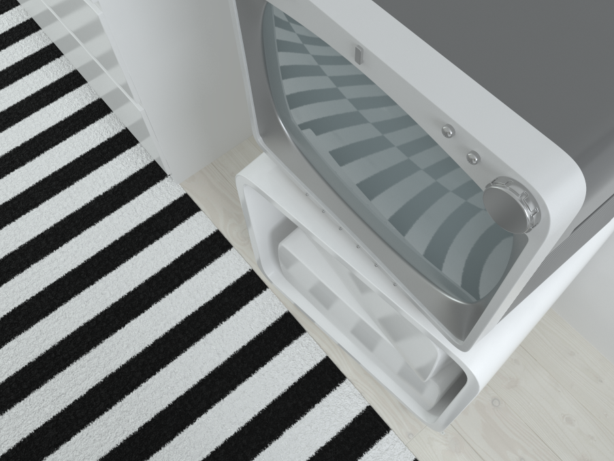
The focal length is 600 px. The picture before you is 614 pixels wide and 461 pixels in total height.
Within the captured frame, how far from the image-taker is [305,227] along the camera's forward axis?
834 mm

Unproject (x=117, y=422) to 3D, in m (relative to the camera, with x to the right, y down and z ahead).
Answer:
(-0.37, 0.37, 1.18)

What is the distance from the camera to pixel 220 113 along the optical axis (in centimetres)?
136

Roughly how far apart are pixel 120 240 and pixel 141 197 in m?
0.11

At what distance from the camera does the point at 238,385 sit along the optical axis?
1210mm

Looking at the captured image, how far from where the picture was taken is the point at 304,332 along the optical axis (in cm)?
125

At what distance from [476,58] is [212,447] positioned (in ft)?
3.05

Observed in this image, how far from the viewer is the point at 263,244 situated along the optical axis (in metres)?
1.12

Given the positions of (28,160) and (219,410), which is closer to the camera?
(219,410)

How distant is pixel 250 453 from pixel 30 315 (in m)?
0.56

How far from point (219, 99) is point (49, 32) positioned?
561 millimetres

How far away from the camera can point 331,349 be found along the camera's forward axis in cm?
124

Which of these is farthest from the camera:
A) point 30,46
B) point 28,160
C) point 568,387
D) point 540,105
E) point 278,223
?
point 30,46

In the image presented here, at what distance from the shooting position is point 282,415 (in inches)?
46.4

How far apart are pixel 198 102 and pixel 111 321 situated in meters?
0.50

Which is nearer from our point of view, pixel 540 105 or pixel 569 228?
pixel 540 105

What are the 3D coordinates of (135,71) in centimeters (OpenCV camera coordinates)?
(-31, -29, 111)

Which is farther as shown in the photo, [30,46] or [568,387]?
[30,46]

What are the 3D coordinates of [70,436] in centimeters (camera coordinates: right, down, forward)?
(-46, 40, 118)

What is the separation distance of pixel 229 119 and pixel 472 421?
2.73 ft

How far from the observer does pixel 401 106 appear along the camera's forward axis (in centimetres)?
49

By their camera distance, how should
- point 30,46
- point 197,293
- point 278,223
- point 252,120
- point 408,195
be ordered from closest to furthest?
point 408,195 < point 252,120 < point 278,223 < point 197,293 < point 30,46

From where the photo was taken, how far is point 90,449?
116 centimetres
